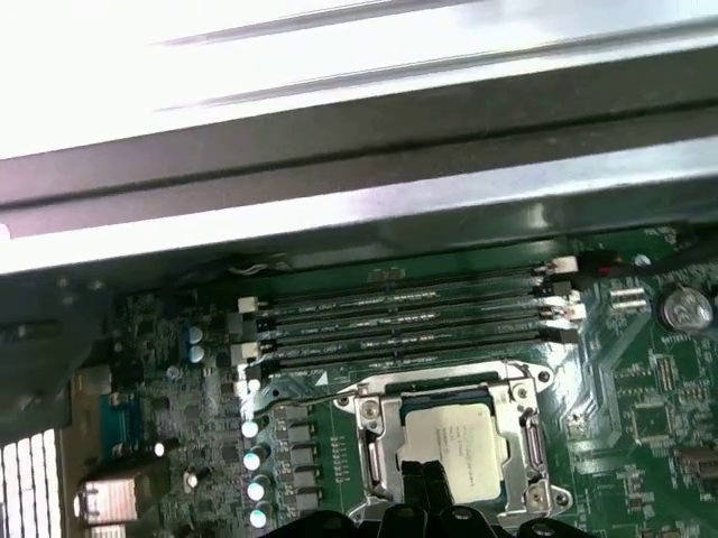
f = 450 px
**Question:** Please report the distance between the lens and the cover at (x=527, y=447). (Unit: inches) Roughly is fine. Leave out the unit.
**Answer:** 7

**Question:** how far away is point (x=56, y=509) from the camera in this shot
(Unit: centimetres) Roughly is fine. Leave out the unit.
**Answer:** 17

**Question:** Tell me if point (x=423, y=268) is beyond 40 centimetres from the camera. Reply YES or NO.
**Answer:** NO

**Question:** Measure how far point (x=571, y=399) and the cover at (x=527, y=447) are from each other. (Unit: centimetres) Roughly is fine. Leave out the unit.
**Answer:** 3

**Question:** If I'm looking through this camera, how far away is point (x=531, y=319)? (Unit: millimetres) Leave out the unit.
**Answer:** 189

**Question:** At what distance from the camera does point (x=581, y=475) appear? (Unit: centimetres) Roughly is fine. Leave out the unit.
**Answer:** 18

